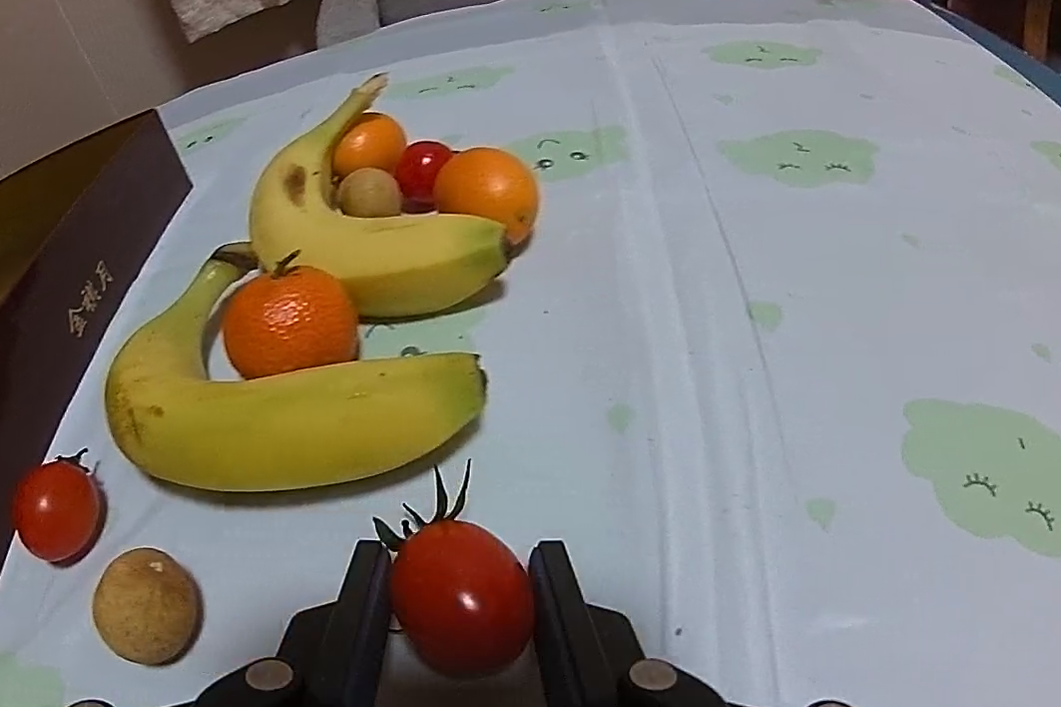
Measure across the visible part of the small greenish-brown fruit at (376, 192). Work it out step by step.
True span ~ 2.3 cm
Endpoints: (338, 192), (400, 192)
Span in pixels = 400 - 338 = 62 px
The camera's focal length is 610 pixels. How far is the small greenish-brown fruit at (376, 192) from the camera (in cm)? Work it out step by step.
Distance = focal length * true span / span in pixels = 610 * 2.3 / 62 = 22.6 cm
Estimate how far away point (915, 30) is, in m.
0.283
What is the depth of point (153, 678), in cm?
13.1
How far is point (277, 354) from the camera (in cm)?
16.2
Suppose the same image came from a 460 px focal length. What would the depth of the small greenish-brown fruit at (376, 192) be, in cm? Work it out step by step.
Distance = focal length * true span / span in pixels = 460 * 2.3 / 62 = 17.1 cm
